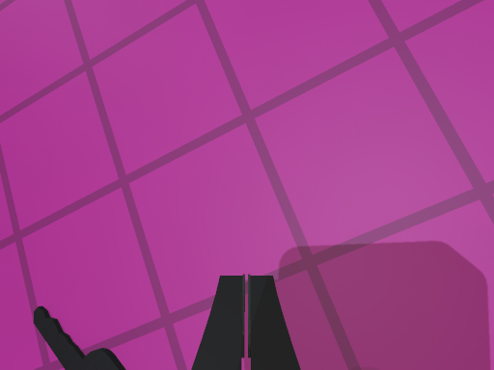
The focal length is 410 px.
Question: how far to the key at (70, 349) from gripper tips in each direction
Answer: left: 6.4cm, down: 4.1cm, forward: 1.9cm

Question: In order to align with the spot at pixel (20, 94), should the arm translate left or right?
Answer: left

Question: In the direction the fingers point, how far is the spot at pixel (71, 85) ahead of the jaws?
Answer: around 7.7cm

